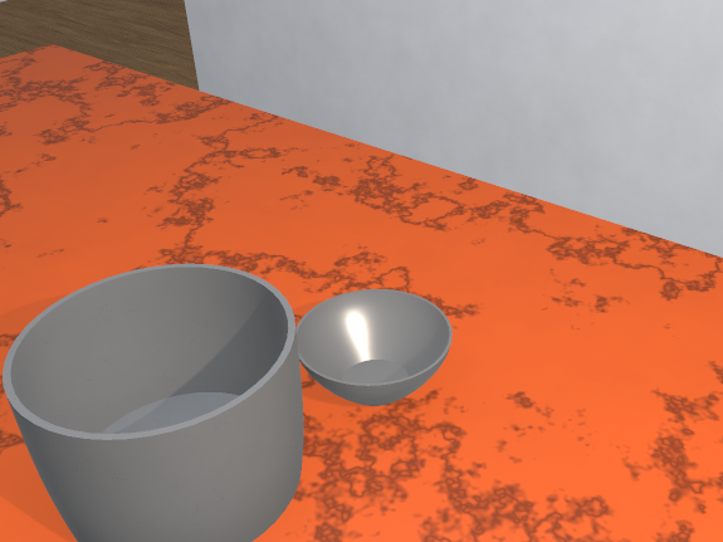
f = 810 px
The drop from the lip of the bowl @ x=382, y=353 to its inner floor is 3.7 centimeters.
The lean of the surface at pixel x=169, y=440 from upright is 0 deg.
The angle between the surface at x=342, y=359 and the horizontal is 47 deg.
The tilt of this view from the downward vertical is 57 deg.
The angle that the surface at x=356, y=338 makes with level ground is 50 deg.
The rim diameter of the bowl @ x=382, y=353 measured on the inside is 9.1 centimeters.
